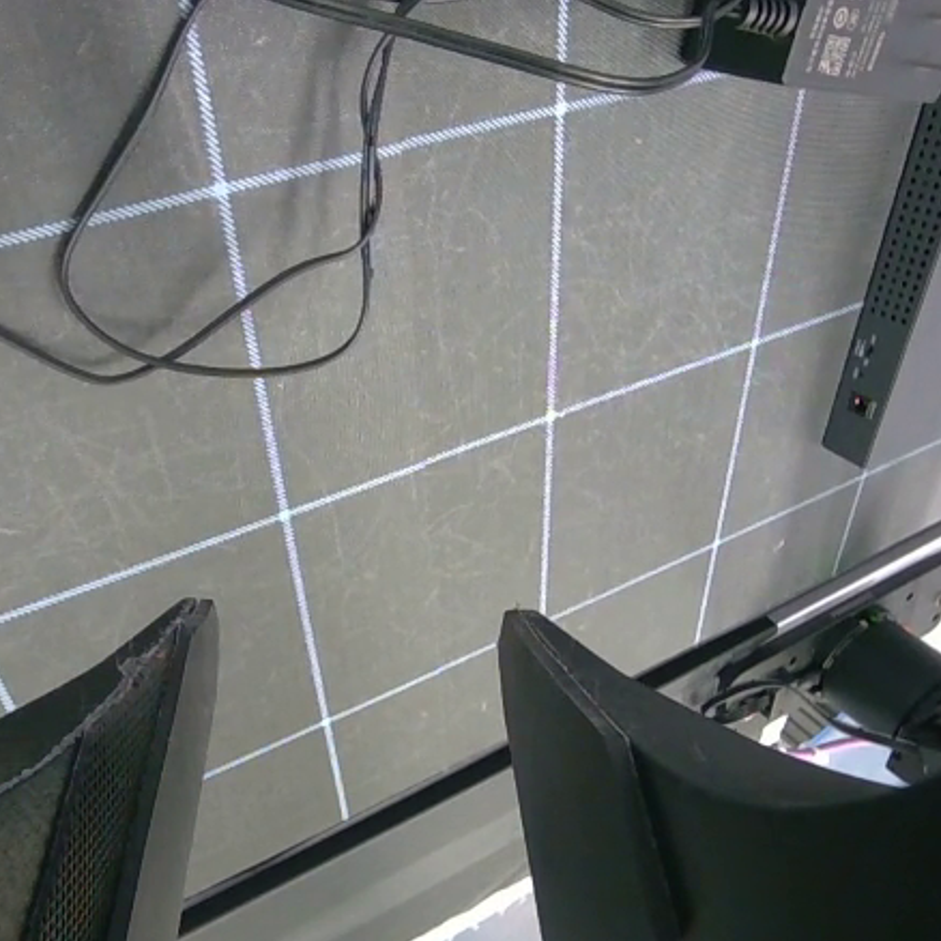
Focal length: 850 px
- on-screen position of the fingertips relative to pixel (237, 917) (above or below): above
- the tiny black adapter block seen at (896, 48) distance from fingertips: 24.1 cm
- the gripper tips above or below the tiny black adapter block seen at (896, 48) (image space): below
